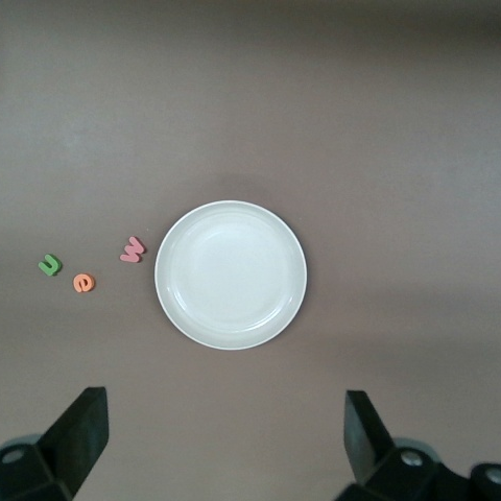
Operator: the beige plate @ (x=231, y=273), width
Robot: 20.3 centimetres
